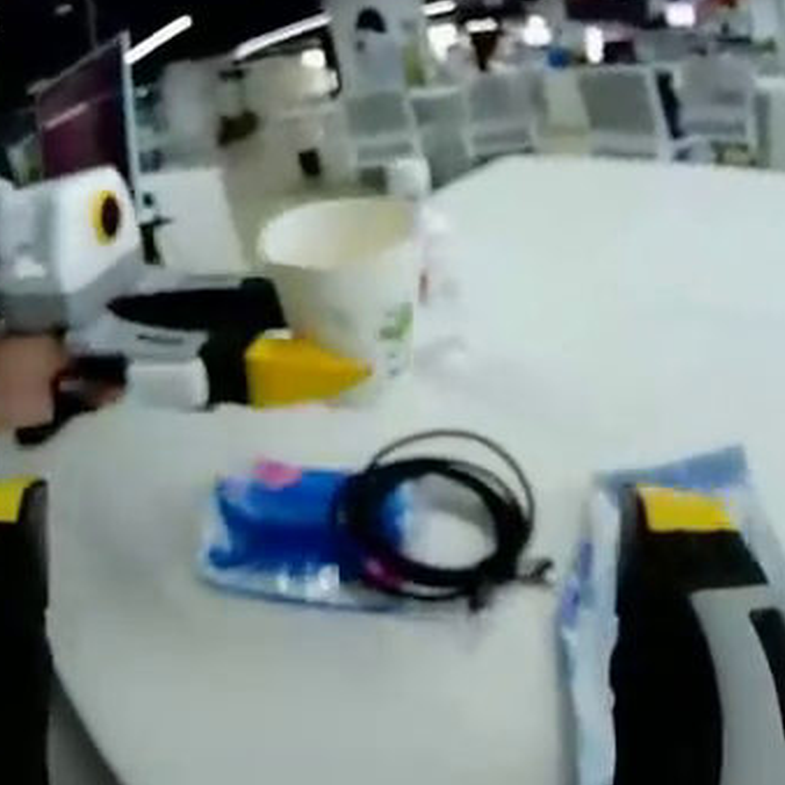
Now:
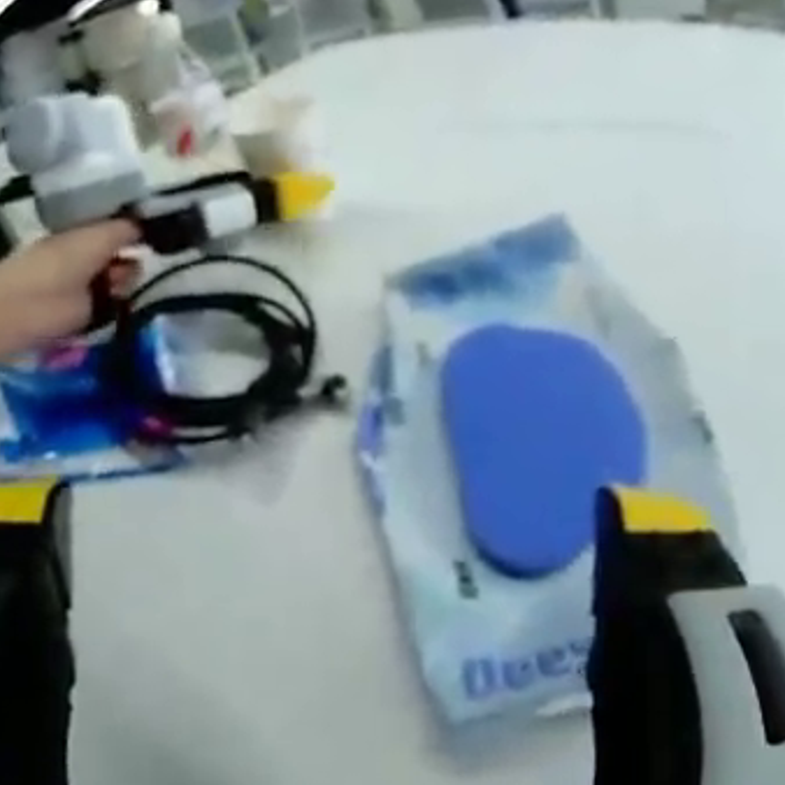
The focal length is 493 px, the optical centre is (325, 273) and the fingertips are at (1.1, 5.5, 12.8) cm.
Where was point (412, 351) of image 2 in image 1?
[610, 547]
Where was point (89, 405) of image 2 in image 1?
[311, 536]
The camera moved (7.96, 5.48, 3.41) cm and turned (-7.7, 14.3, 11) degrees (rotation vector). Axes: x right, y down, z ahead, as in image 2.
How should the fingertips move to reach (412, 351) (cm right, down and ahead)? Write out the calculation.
In image 1: (610, 547)
Lens distortion: too large to triangulate
Depth ≈ 21.9 cm
Right of the camera = (x − centre x) × depth / focal length = (412 − 325) × 21.9 / 493 = 3.9 cm
Down from the camera = (y − centre y) × depth / focal length = (351 − 273) × 21.9 / 493 = 3.5 cm
Offset = (right, down, depth) − fingertips = (3.9, 3.5, 21.9) − (1.1, 5.5, 12.8) = (2.8, -2.0, 9.1) cm
If I closed now, would that point be between the fingertips? no
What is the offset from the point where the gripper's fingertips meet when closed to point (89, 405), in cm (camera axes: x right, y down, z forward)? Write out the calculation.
In image 1: (311, 536)
Lens distortion: too large to triangulate
Depth ≈ 23.9 cm
Right of the camera ≈ -12.8 cm
Down from the camera ≈ 7.2 cm
Offset = (right, down, depth) − fingertips = (-12.8, 7.2, 23.9) − (1.1, 5.5, 12.8) = (-13.9, 1.7, 11.1) cm
If I closed now, would that point be between the fingertips? no
